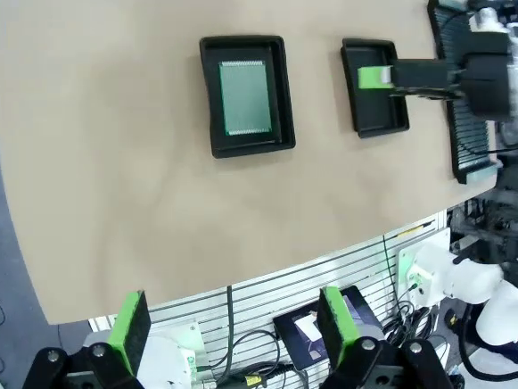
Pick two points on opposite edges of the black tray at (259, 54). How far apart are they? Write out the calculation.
True size ~ 12.9 cm
Edge pixels: (209, 98), (288, 89)
Apparent size = sqrt((288 - 209)**2 + (98 - 89)**2) = 80 px
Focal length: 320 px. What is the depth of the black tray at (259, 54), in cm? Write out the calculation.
Distance from the camera = focal length * true size / apparent size = 320 * 12.9 / 80 = 51.6 cm
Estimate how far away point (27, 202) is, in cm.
43.6
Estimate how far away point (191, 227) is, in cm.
51.7
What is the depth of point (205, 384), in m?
0.689
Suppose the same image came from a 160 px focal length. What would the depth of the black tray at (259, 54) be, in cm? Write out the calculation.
Distance from the camera = focal length * true size / apparent size = 160 * 12.9 / 80 = 25.8 cm
